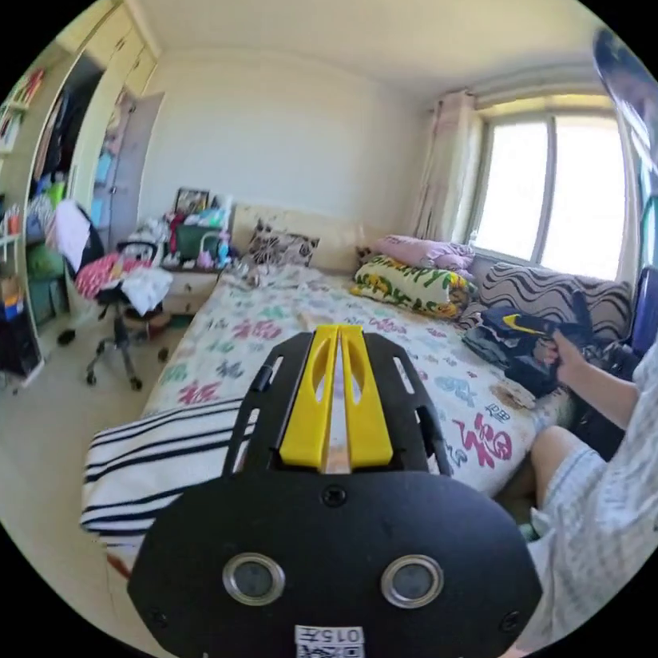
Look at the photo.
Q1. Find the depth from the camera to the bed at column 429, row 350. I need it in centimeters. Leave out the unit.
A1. 93.3

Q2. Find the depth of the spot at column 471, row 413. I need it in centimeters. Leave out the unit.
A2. 56.2

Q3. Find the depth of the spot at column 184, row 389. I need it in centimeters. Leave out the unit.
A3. 50.2

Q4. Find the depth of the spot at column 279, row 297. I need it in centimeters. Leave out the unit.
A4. 131.7

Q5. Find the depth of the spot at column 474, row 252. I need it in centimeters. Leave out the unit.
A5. 150.5

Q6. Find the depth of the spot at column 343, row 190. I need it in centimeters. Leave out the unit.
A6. 204.7

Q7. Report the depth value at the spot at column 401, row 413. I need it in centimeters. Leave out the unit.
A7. 7.3

